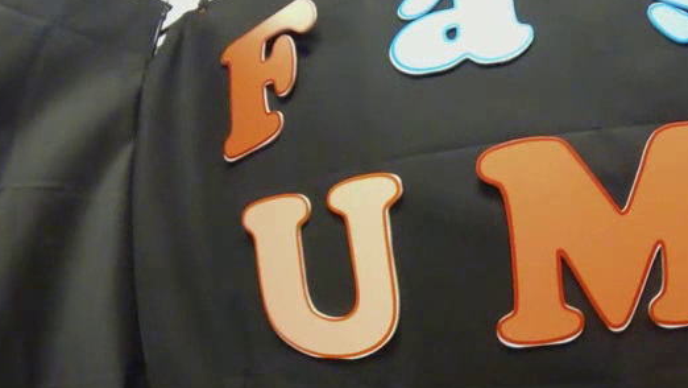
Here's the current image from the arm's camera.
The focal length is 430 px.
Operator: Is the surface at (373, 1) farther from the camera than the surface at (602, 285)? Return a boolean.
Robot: True
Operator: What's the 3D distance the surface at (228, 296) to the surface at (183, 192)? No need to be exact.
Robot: 28 centimeters.
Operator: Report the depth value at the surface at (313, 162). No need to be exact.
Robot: 72 centimeters.
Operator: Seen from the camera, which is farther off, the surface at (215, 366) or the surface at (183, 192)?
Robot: The surface at (183, 192).
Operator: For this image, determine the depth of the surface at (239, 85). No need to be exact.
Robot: 86 centimeters.
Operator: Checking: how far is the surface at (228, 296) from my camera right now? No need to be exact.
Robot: 78 centimeters.
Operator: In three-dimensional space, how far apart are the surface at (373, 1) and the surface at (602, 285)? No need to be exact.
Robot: 70 centimeters.
